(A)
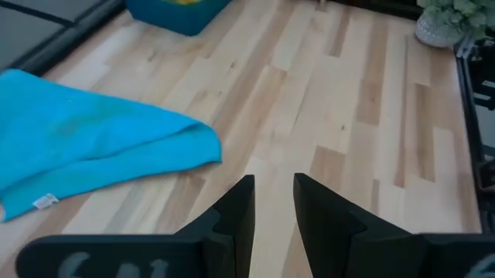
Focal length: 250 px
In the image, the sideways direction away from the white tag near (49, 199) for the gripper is right.
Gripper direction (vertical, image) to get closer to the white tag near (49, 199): down.
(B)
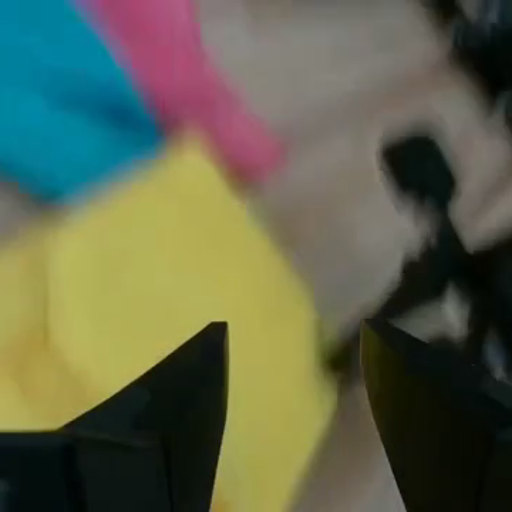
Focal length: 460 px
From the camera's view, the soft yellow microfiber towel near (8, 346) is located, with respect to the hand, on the left.
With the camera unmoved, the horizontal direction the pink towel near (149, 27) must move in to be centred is right.
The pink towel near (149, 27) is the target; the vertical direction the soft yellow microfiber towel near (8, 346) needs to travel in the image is up.
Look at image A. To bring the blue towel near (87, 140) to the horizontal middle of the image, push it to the right.
